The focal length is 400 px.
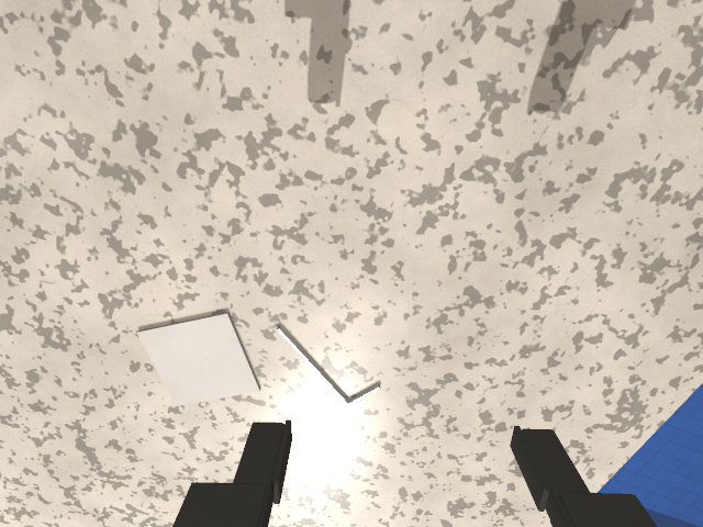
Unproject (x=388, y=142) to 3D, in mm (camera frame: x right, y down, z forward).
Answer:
(18, -58, 190)

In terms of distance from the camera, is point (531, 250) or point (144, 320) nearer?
point (531, 250)

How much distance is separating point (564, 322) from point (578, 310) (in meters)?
0.01

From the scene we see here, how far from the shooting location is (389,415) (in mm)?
256

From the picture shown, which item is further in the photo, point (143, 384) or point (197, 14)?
point (143, 384)

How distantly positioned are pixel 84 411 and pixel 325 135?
24.0cm

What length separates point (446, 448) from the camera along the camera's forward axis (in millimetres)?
266

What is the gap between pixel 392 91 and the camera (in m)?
0.18

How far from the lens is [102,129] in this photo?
0.19 meters

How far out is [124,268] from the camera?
22.1 cm

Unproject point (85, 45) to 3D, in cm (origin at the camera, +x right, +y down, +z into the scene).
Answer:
(-11.9, -9.7, 17.8)

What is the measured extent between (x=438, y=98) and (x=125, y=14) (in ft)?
0.47

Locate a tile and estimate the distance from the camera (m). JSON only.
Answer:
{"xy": [200, 359], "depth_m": 0.241}

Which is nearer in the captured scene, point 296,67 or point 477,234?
point 296,67

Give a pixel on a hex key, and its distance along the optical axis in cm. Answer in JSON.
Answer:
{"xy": [323, 376], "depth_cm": 24.2}

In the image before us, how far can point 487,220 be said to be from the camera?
204 mm

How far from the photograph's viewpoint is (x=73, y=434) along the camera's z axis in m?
0.27

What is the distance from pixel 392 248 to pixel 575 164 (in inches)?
3.81

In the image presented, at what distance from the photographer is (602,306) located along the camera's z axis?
0.22 m
